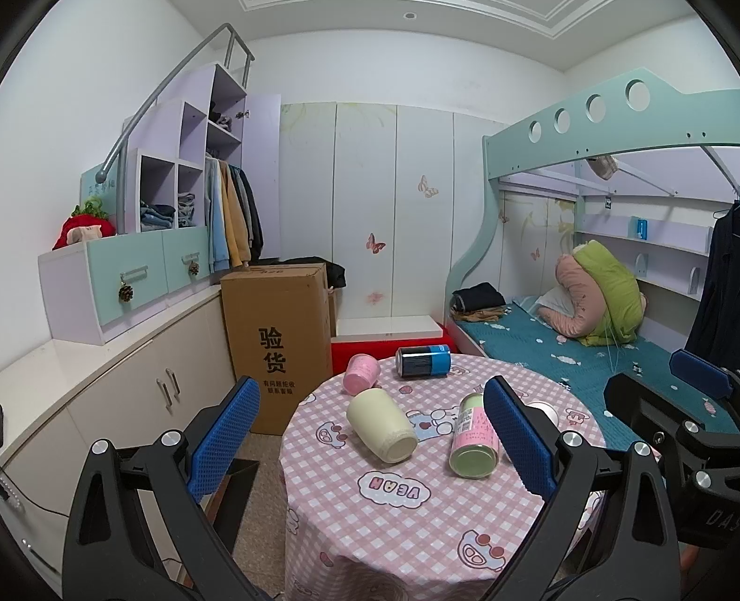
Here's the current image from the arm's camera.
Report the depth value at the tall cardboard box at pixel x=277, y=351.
About 119.8 cm.

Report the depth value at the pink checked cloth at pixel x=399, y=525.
About 25.9 cm.

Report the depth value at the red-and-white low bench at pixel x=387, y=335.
About 165.1 cm.

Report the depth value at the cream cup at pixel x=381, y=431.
About 35.8 cm.

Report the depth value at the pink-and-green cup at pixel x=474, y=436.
About 32.5 cm.

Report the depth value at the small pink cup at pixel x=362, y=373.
About 53.3 cm.

